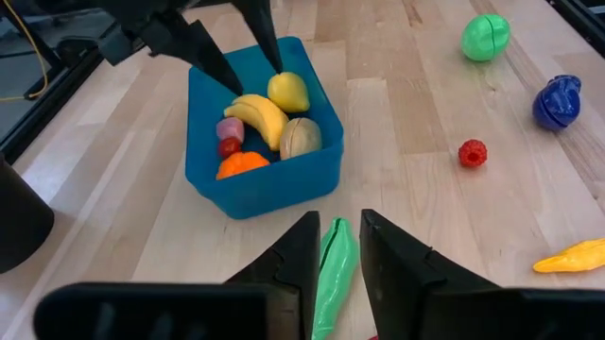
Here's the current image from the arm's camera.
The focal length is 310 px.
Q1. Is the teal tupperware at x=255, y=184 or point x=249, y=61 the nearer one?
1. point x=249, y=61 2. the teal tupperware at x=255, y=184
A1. 2. the teal tupperware at x=255, y=184

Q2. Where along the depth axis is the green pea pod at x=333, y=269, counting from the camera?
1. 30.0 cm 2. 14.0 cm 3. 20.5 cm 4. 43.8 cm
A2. 3. 20.5 cm

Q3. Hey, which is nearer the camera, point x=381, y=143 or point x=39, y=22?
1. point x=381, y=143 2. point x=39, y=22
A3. 1. point x=381, y=143

